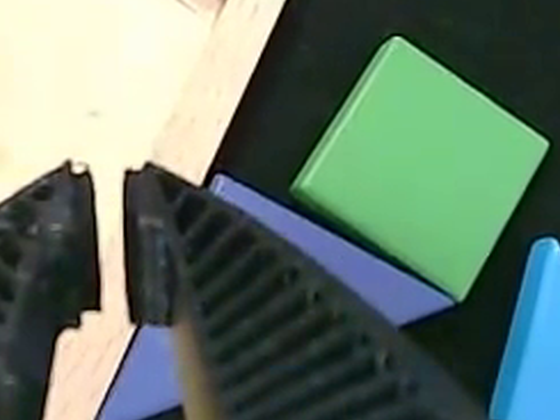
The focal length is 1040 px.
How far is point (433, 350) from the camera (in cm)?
18.7
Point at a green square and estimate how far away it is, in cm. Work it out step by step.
Location: (421, 165)
Edge pixels: (340, 112), (508, 218)
Apparent span = sqrt((508 - 340)^2 + (218 - 112)^2) = 199 px
True span: about 3.6 cm
Distance from the camera = focal length * true span / apparent span = 1040 * 3.6 / 199 = 18.8 cm
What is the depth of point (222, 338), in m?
0.10
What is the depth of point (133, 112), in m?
0.19
